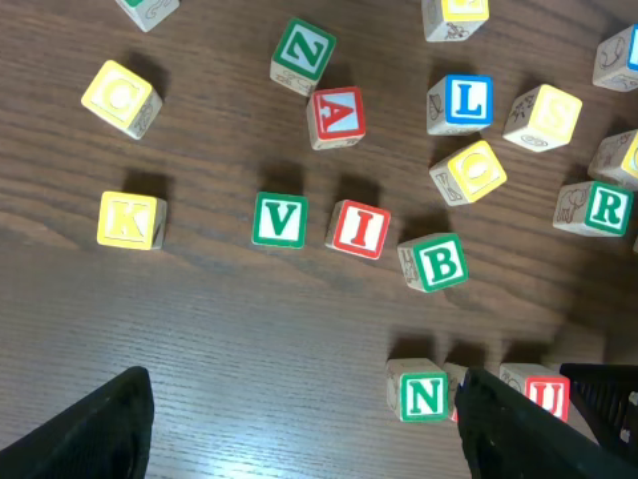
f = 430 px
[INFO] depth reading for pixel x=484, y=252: 30.1 centimeters
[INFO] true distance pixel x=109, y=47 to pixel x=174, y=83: 4.6 centimeters
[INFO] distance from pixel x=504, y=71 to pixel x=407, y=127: 8.1 centimeters
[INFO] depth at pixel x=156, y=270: 27.0 centimeters
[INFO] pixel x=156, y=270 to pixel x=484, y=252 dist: 21.9 centimeters
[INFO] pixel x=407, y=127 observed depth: 29.3 centimeters
